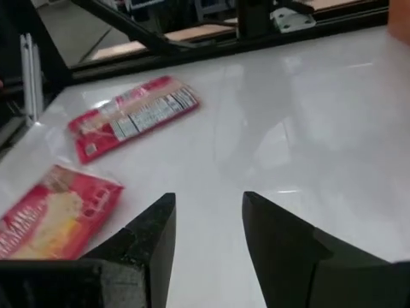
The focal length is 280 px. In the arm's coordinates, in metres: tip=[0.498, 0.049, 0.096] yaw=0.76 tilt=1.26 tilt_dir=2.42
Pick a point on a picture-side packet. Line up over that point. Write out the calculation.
Picture-side packet: at (47, 217)
Spot straight below the gripper: (240, 307)
Offset right in the picture: about -0.156 m
Offset up in the picture: about 0.082 m
Picture right, in the arm's axes = (cos(yaw), sin(yaw)) = (cos(0.76), sin(0.76)) = (0.725, 0.689)
Picture up, in the arm's axes = (-sin(yaw), cos(yaw)) = (-0.689, 0.725)
Move = offset right * picture right + offset up * picture up = -0.156 * (0.725, 0.689) + 0.082 * (-0.689, 0.725) = (-0.170, -0.048) m
Target = tip + move = (0.498, 0.049) + (-0.170, -0.048) = (0.328, 0.001) m
Length of the move = sqrt((-0.170)^2 + (-0.048)^2) = 0.177 m
Lined up to begin with (within 0.02 m)? 0.177 >= 0.02, so no
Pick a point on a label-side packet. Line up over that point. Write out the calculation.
Label-side packet: at (134, 116)
Spot straight below the gripper: (240, 307)
Offset right in the picture: about -0.092 m
Offset up in the picture: about 0.224 m
Picture right, in the arm's axes = (cos(yaw), sin(yaw)) = (cos(0.76), sin(0.76)) = (0.725, 0.689)
Picture up, in the arm's axes = (-sin(yaw), cos(yaw)) = (-0.689, 0.725)
Move = offset right * picture right + offset up * picture up = -0.092 * (0.725, 0.689) + 0.224 * (-0.689, 0.725) = (-0.221, 0.099) m
Target = tip + move = (0.498, 0.049) + (-0.221, 0.099) = (0.277, 0.148) m
Length of the move = sqrt((-0.221)^2 + 0.099^2) = 0.242 m
Lined up to begin with (within 0.02 m)? 0.242 >= 0.02, so no
